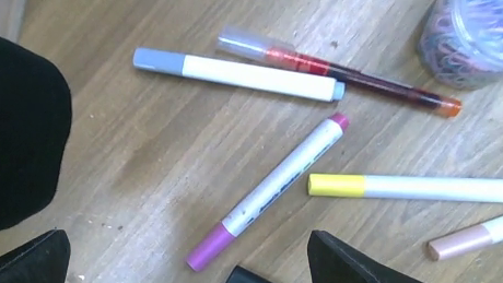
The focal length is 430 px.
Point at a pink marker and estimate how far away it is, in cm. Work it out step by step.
Position in the image: (329, 131)
Edges: (190, 266), (345, 117)
Apparent size = √((345 - 190)² + (266 - 117)²) = 215 px
True size ≈ 12.2 cm
Depth = focal length × true size / apparent size = 430 × 12.2 / 215 = 24.4 cm
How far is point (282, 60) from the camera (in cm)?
24.5
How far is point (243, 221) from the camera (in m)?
0.245
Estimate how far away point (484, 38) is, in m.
0.202
